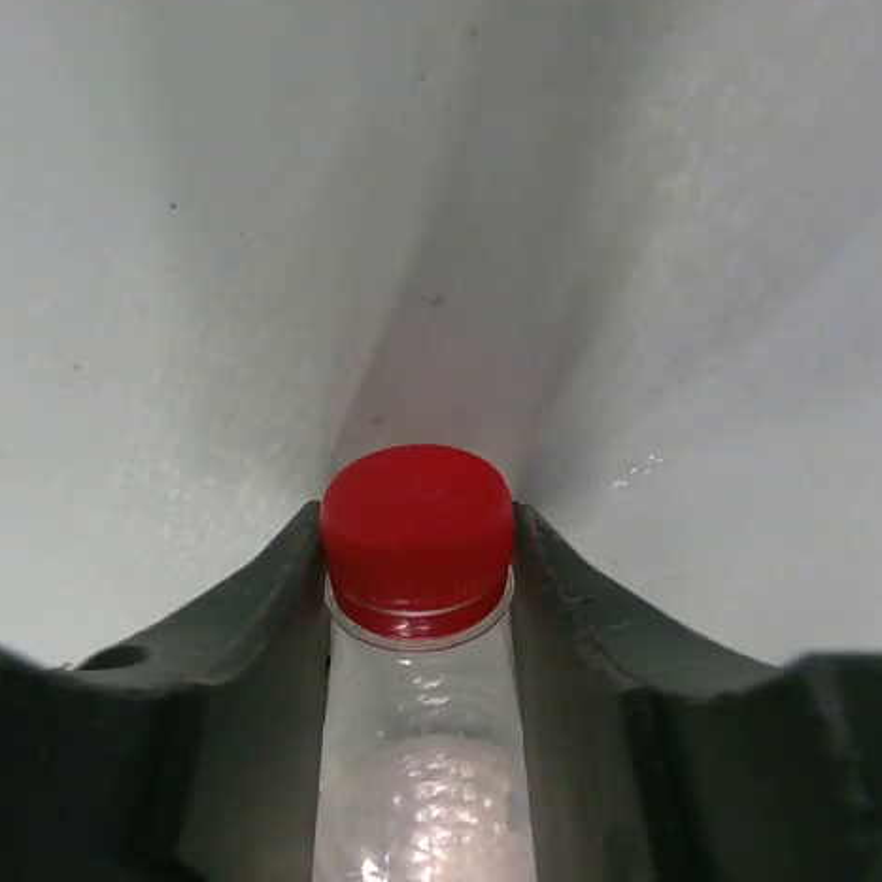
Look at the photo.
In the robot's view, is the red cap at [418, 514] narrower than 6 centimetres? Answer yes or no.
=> Yes.
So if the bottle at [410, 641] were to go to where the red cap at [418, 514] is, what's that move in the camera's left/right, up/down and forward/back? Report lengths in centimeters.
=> Right: 0.1 centimetres / up: 2.1 centimetres / back: 0.2 centimetres.
